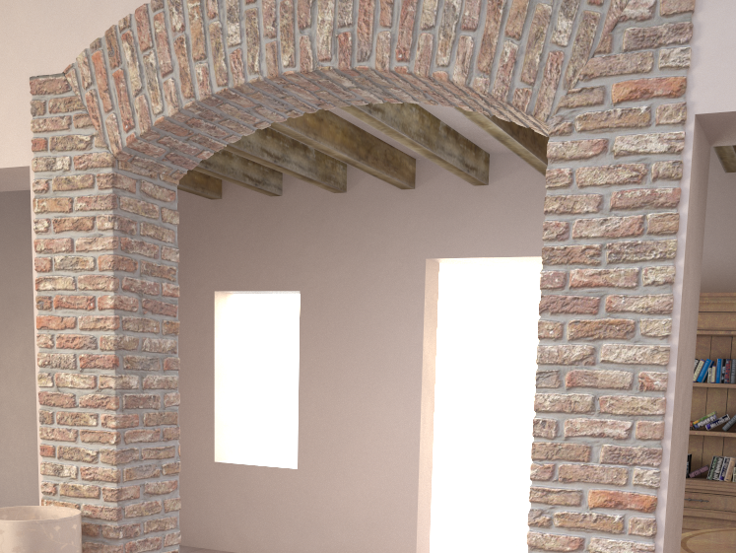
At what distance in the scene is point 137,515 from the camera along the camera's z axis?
3.77m

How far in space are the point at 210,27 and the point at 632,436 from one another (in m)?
2.14

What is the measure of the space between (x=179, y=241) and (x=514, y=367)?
3.54 meters

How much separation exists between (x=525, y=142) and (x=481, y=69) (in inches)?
84.9

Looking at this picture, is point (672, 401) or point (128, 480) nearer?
point (672, 401)

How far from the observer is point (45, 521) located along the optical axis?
3441mm

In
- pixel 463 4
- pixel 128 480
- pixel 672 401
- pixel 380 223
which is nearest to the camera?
pixel 672 401

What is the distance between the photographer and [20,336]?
20.5 ft

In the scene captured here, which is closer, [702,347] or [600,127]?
[600,127]

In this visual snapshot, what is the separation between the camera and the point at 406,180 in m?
6.34

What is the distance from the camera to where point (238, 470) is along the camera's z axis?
6.92 metres

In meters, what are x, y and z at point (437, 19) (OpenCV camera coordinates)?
(0.24, -0.81, 3.21)

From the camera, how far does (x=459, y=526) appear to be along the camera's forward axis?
29.8ft

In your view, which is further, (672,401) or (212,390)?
(212,390)

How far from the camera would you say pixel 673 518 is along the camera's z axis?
9.19 feet

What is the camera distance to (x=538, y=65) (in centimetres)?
302

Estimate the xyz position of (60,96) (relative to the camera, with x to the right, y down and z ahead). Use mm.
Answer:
(-1215, -679, 3974)

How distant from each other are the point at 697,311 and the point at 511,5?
1.14m

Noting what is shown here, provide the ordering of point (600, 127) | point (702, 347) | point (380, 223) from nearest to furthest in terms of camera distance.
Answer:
point (600, 127) → point (702, 347) → point (380, 223)

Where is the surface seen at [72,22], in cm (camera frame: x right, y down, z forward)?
(-115, -95, 398)

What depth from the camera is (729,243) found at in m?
5.43

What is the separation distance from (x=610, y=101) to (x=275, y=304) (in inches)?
306

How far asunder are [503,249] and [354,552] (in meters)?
2.42
